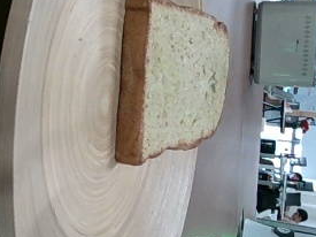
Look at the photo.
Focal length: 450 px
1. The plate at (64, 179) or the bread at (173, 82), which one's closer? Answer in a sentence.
The closer one is the plate.
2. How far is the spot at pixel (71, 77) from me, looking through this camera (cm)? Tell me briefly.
23.5 centimetres, roughly.
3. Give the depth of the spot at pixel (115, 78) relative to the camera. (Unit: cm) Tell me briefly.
Somewhere near 29.9 centimetres.
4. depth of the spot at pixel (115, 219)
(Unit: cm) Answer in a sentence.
It's about 30.8 centimetres away.
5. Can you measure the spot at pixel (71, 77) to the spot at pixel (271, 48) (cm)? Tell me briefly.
Looks like 117.0 centimetres.
